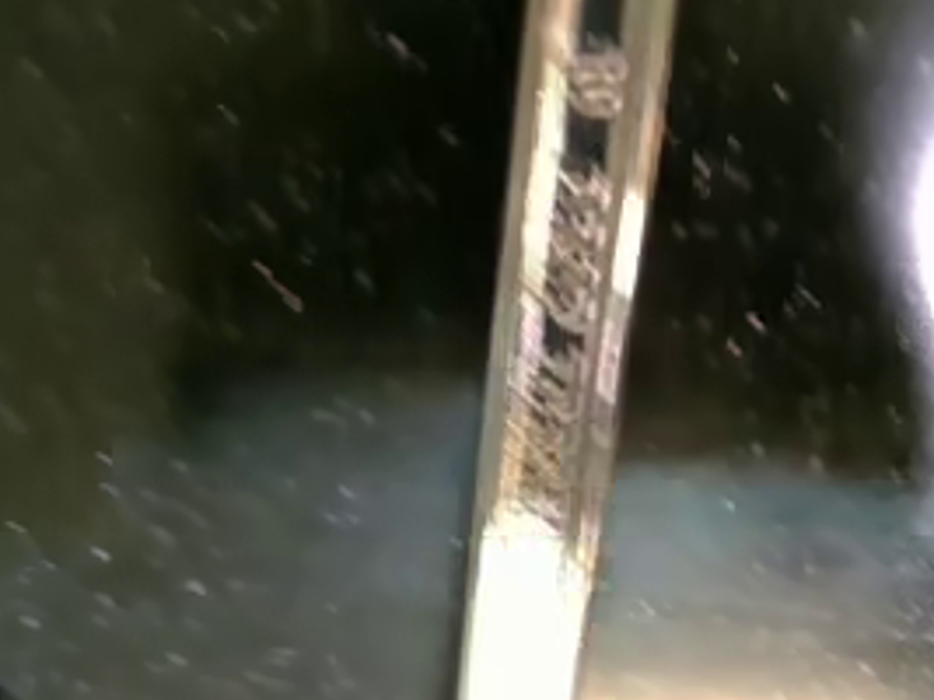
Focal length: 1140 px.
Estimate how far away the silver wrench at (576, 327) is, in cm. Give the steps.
Real size ≈ 1.3 cm
Edges: (494, 317), (626, 334)
Size in the image = √((626 − 494)² + (334 − 317)²) = 133 px
Depth = focal length × real size / size in the image = 1140 × 1.3 / 133 = 11.1 cm
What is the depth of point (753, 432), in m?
0.118
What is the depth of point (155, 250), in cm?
11.0
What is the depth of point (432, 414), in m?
0.117
